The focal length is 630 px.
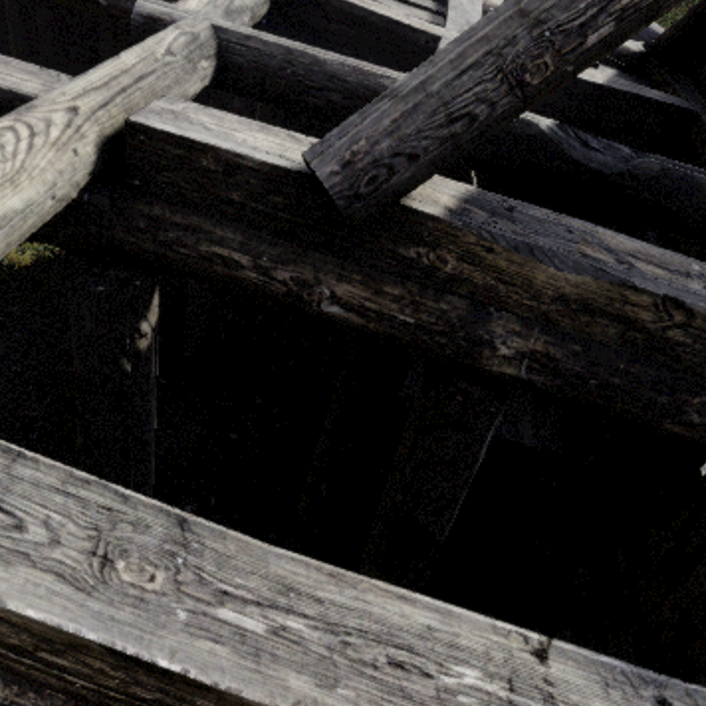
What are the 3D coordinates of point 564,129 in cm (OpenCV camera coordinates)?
(143, -150, 474)

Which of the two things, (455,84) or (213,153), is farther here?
(213,153)

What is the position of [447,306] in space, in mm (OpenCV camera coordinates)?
(487, -228, 3503)

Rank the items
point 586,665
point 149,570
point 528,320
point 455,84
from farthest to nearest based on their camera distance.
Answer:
point 528,320
point 455,84
point 586,665
point 149,570

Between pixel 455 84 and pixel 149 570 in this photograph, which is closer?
pixel 149 570

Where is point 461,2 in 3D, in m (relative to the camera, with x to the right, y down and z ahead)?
(1.16, -3.88, 7.78)

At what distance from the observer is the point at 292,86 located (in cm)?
464

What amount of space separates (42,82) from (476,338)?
2.62 metres

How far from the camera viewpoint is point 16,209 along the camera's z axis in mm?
2491

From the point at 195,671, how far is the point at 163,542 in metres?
0.33

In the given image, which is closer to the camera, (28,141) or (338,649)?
(338,649)

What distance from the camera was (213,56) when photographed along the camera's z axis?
4516mm

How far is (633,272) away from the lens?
341cm

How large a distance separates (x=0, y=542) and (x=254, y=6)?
18.5 ft

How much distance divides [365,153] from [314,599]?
208 centimetres

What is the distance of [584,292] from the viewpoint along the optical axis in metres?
3.39

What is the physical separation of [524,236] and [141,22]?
3.12 m

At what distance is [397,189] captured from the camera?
3102mm

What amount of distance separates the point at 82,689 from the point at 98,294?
8.78ft

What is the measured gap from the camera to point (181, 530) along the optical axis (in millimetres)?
1543

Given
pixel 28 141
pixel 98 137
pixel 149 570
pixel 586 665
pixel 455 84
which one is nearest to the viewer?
pixel 149 570

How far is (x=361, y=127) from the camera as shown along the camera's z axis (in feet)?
9.84

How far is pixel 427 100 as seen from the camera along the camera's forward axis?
297cm
